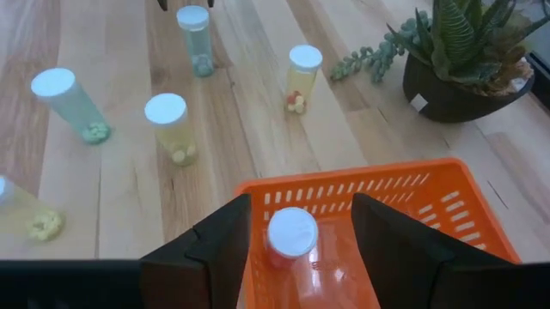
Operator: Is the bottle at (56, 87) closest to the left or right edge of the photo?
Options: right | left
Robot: left
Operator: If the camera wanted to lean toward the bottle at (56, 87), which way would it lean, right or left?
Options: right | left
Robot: left
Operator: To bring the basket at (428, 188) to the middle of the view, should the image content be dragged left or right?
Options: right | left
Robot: left
